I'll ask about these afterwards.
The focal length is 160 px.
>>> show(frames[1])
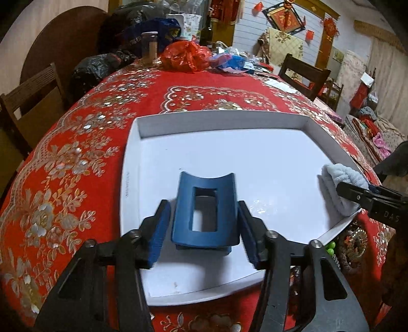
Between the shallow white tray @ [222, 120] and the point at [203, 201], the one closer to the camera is the point at [203, 201].
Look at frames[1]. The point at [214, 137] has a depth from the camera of 0.228 metres.
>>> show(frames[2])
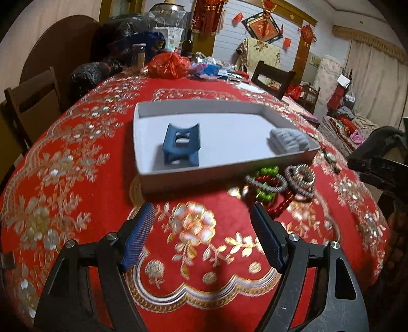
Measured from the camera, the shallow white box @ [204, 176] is 0.179 metres away.
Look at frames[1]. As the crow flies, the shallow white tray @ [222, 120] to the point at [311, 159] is 0.165 metres.
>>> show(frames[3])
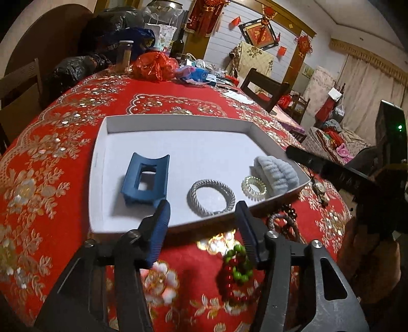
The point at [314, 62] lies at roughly 2.328 metres from the camera.
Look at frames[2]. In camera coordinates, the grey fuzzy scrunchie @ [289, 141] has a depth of 0.247 metres.
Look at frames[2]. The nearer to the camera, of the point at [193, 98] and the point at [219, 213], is the point at [219, 213].
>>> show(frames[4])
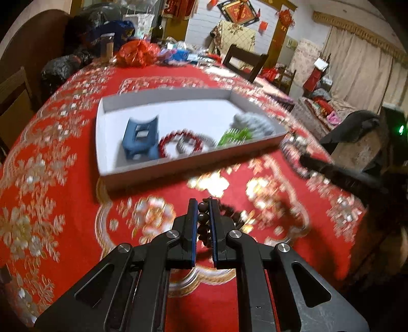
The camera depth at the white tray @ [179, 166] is 0.191 metres.
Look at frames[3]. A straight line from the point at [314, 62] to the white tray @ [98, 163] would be 4.274 metres long.
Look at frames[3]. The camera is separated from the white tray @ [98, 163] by 0.170 metres.
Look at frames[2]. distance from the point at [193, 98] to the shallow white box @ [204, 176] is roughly 0.335 metres
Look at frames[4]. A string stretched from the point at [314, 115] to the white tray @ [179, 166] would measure 2.771 metres.
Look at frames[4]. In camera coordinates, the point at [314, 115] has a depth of 2.024 metres.
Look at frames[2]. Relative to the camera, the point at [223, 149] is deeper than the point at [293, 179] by 0.048 metres.
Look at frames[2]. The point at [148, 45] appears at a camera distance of 0.636 metres.
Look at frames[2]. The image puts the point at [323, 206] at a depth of 0.188 metres.
